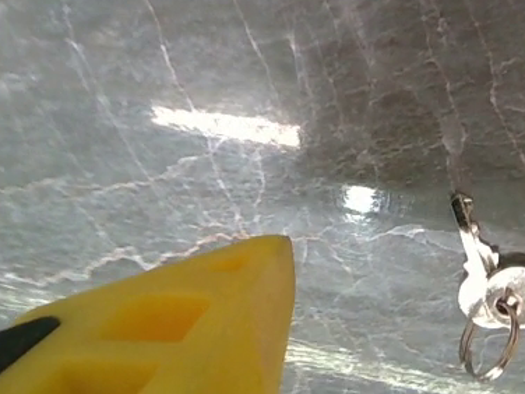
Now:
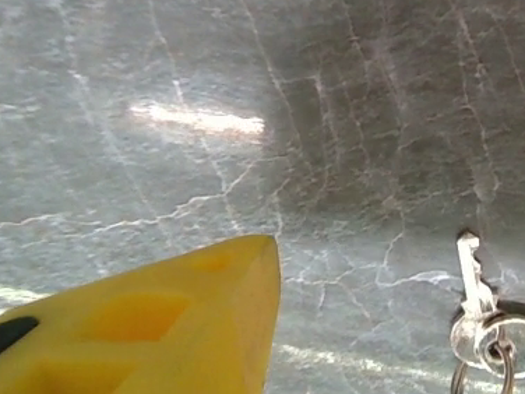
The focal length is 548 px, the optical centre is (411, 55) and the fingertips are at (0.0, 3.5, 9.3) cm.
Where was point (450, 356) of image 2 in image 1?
[433, 310]
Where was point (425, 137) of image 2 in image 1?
[394, 92]
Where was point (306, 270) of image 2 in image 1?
[289, 226]
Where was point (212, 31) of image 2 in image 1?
out of view
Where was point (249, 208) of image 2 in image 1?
[233, 167]
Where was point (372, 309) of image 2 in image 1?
[352, 264]
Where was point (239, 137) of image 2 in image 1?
[222, 98]
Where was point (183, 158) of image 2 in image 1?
[172, 120]
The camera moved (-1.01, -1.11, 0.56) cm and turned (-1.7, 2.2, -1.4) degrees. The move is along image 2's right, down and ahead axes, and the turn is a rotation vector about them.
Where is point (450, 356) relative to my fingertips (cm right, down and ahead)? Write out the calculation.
In image 1: (433, 310)
Lens distortion: small
With the camera's turn undone = (433, 310) rotated by (1.7, -2.2, 1.4) degrees = (406, 291)
Disparity in y = 291 - 356 = -65 px
Pixels from centre = 291 - 55 = 236 px
Depth = (focal length · move down - pixels from centre · move ahead) / disparity = (548 · (-1.11) - 236 · 0.56) / (-65) = (-608.28 - 132.16) / (-65) = -740.44 / (-65) = 11.4 cm
Right of the camera = (x - centre x) · depth / focal length = (450 - 411) · 11.4 / 548 = 0.8 cm
Down from the camera = (y - centre y) · depth / focal length = (356 - 55) · 11.4 / 548 = 6.3 cm
Offset = (right, down, depth) - fingertips = (0.8, 6.3, 11.4) - (0.0, 3.5, 9.3) = (0.8, 2.8, 2.1) cm
If I closed now, would that point be between the fingertips? no
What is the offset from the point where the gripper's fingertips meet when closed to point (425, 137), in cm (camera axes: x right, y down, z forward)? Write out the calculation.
In image 1: (394, 92)
Lens distortion: small
With the camera's turn undone = (394, 92) rotated by (1.7, -2.2, 1.4) degrees = (372, 75)
Disparity in y = 75 - 137 = -62 px
Pixels from centre = 75 - 55 = 20 px
Depth = (focal length · move down - pixels from centre · move ahead) / disparity = (548 · (-1.11) - 20 · 0.56) / (-62) = (-608.28 - 11.2) / (-62) = -619.48 / (-62) = 10.0 cm
Right of the camera = (x - centre x) · depth / focal length = (425 - 411) · 10.0 / 548 = 0.3 cm
Down from the camera = (y - centre y) · depth / focal length = (137 - 55) · 10.0 / 548 = 1.5 cm
Offset = (right, down, depth) - fingertips = (0.3, 1.5, 10.0) - (0.0, 3.5, 9.3) = (0.3, -2.0, 0.7) cm
If I closed now, would that point be between the fingertips? maybe
